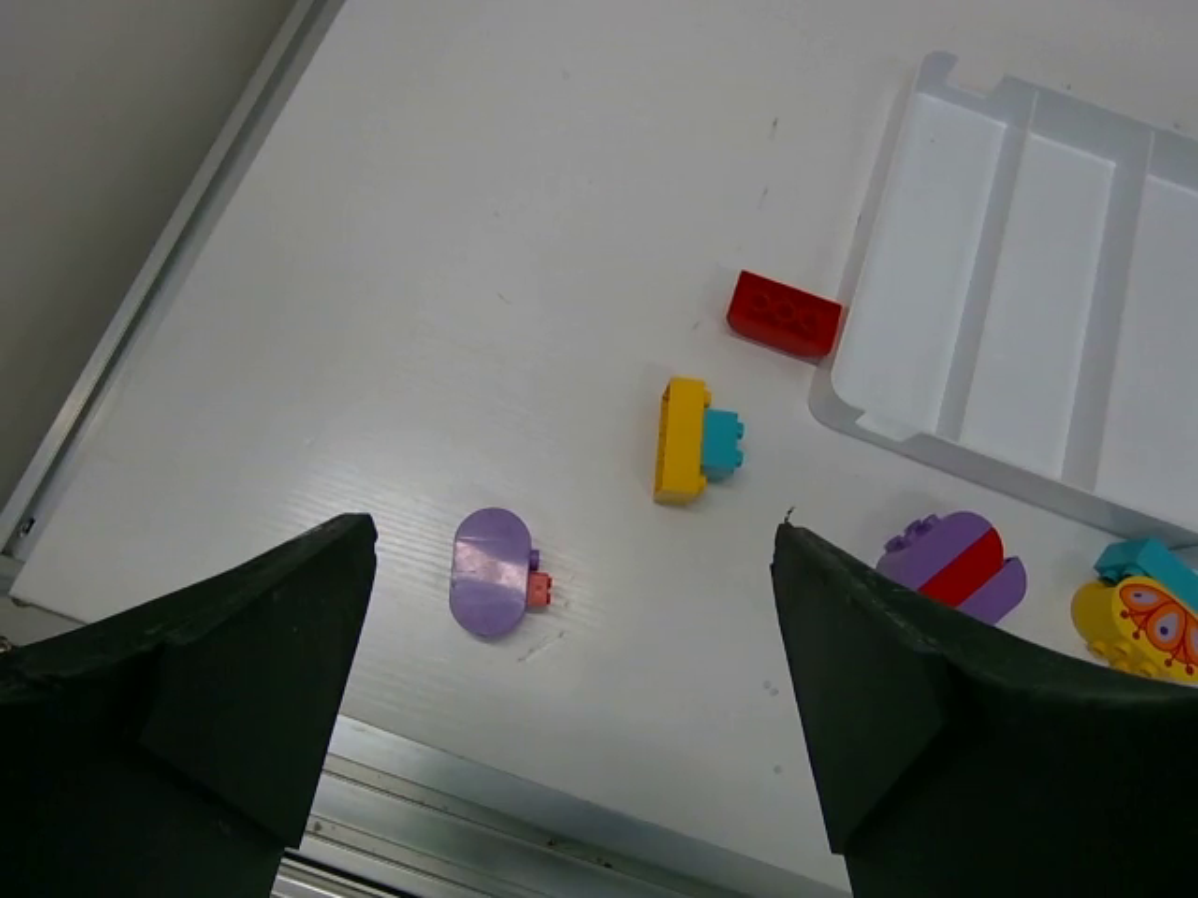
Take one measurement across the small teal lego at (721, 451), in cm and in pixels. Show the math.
Actual span ≈ 3.7 cm
Endpoints: (720, 480), (724, 411)
Span in pixels = √((724 - 720)² + (480 - 411)²) = 69 px
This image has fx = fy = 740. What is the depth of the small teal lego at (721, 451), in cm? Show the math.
Depth = focal length · actual span / span in pixels = 740 · 3.7 / 69 = 39.7 cm
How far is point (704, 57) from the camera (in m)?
0.497
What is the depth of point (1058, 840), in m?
0.060
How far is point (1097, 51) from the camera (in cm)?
53.0
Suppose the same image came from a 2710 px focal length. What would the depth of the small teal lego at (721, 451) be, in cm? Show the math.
Depth = focal length · actual span / span in pixels = 2710 · 3.7 / 69 = 145.3 cm
